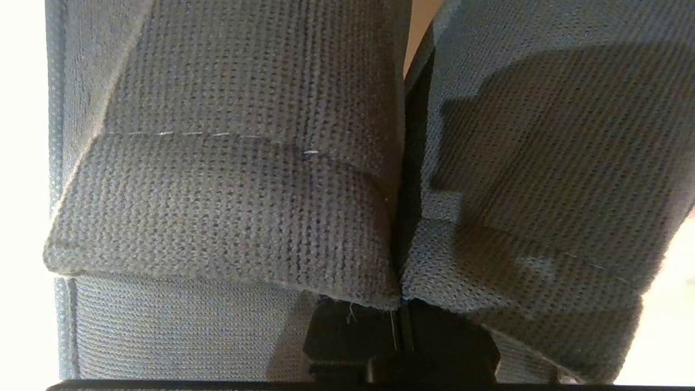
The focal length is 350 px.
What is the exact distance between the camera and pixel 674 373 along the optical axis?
269 millimetres
